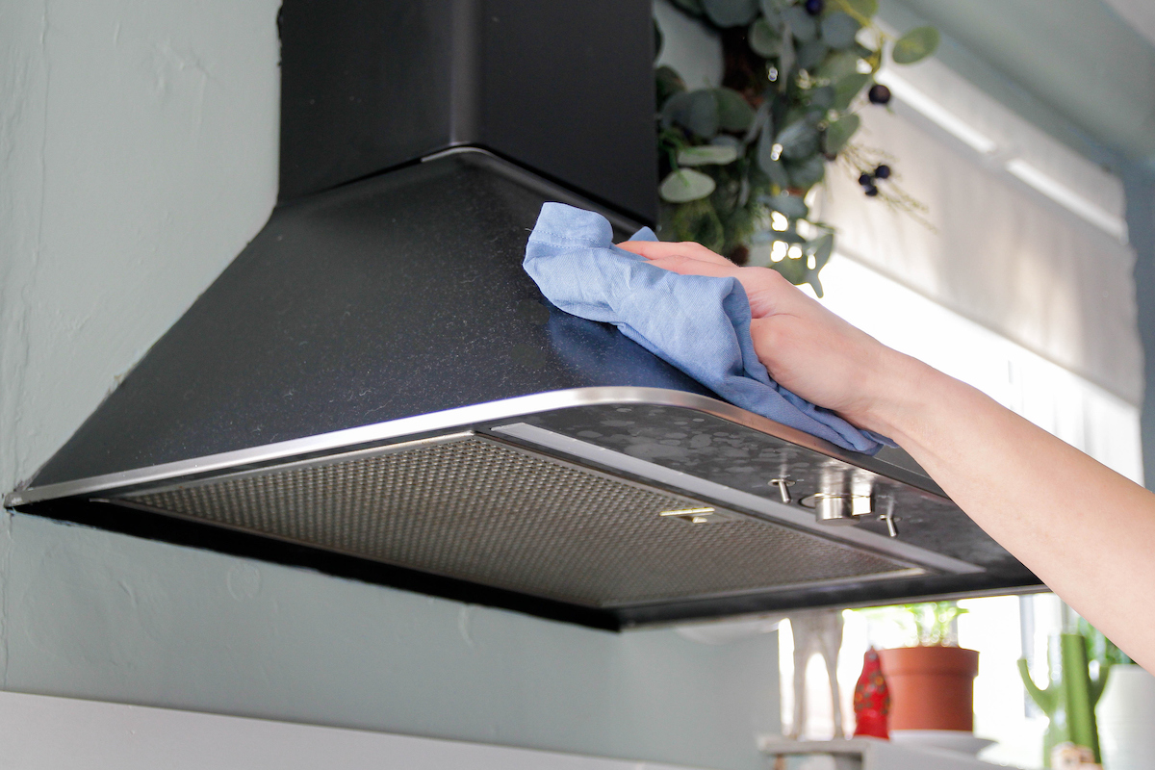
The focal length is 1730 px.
1. If you measured straight from the terracotta pot at pixel (931,687) to the white ceramic bowl at pixel (941,740) with a ruler, what would you get? [centimeters] Just the number.
7
2. If you measured straight from the mesh grease filter at pixel (519,527) to the microfiber cloth at pixel (671,318) with a ruler, what would you get? [centimeters] Just the number.
28
3. If you measured straight from pixel (976,59) to pixel (212,60) with a ruler, what would you get? [centimeters] Just the number.
137
4. If you measured straight from pixel (226,58) to pixel (437,157) with a ruler, what would you get? [centimeters] Just the number.
22
5. Let me know how far beyond pixel (437,157) the white ceramic bowl at pixel (941,740) sits along the viewing direction. [centimeters] Just the number.
65
6. I'd like the distance from the camera to the mesh grease filter. [centimeters] Just the number.
122
